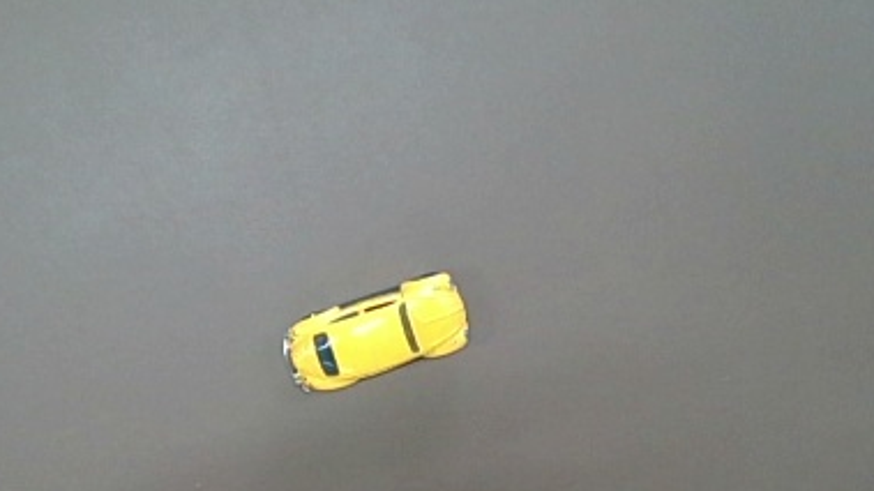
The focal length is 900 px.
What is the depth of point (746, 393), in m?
0.564
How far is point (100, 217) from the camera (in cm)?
53.0
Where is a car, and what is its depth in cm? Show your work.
Location: (374, 337)
Edges: (289, 362), (465, 306)
Size in the image = sqrt((465 - 289)^2 + (362 - 306)^2) = 185 px
Actual size ≈ 10.8 cm
Depth = focal length * actual size / size in the image = 900 * 10.8 / 185 = 52.5 cm
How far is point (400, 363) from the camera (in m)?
0.526
